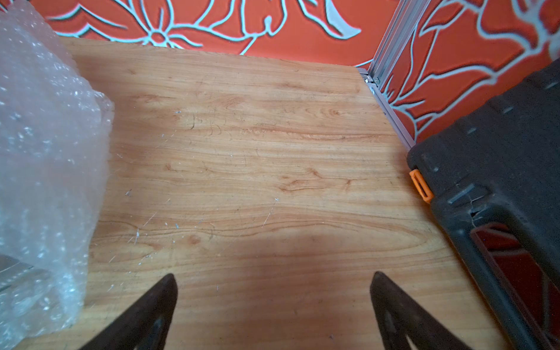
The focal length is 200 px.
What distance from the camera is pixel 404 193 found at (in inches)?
9.37

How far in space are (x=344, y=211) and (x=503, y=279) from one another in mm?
121

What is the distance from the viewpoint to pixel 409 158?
8.88 inches

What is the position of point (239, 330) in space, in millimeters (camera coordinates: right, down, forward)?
(-28, 100, 139)

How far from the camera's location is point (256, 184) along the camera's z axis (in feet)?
0.696

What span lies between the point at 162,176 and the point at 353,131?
0.839 feet

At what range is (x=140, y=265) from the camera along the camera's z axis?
152mm

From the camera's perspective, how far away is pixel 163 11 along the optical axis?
0.356 meters

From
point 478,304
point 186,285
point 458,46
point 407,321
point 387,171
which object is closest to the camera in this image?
point 407,321

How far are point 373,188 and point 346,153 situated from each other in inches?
2.18

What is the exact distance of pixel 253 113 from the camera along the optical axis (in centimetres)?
28.3

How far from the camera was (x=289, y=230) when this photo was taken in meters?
0.188

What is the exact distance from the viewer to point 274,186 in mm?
214

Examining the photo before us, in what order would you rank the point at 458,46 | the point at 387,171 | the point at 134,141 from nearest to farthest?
1. the point at 134,141
2. the point at 387,171
3. the point at 458,46

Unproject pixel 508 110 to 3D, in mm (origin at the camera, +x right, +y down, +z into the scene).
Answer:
(193, -51, 172)

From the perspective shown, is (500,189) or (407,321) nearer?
(407,321)

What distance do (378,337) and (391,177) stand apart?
0.162 meters

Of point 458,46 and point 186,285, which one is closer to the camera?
point 186,285

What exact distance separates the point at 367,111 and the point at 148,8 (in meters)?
0.430

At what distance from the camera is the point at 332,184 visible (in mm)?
230

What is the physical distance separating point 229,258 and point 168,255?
49 mm

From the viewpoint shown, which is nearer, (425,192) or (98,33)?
(425,192)

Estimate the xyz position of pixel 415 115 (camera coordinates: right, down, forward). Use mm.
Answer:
(252, -103, 373)
